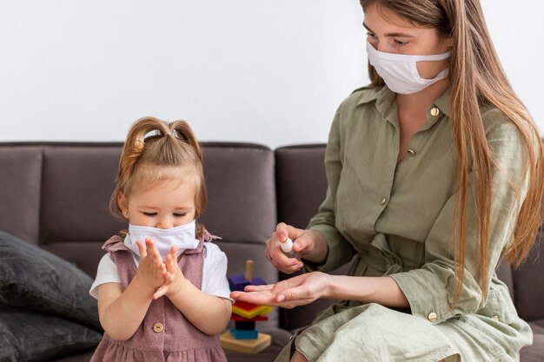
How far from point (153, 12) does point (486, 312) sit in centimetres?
155

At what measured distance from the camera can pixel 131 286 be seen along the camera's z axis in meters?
1.56

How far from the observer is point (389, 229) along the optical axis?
1.79 m

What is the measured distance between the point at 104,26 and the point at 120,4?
0.09 m

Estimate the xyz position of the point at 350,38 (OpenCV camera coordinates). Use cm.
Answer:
(28, -51, 270)

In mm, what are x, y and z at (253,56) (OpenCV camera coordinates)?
(-67, -443, 2676)

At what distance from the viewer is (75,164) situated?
7.85 feet

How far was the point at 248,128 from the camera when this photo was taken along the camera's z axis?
2723 mm

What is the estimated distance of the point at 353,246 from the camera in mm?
2029

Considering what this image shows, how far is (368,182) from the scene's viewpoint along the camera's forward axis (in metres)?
1.86

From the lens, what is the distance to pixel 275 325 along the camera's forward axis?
2.37 meters

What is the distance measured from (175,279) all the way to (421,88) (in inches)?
28.5

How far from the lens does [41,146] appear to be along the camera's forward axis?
95.7 inches

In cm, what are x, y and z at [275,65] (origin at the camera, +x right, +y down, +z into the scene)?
(1, -41, 269)

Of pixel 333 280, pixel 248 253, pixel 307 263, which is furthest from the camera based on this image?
pixel 248 253

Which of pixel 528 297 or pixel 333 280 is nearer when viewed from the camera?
pixel 333 280

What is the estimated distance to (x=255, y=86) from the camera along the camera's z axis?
2695 millimetres

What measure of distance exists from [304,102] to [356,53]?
10.2 inches

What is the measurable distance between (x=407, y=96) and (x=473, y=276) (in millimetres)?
488

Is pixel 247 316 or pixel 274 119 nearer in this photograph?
pixel 247 316

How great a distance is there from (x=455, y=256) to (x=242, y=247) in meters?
0.89

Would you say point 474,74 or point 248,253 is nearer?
point 474,74

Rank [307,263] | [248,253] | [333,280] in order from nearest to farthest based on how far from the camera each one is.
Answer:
1. [333,280]
2. [307,263]
3. [248,253]
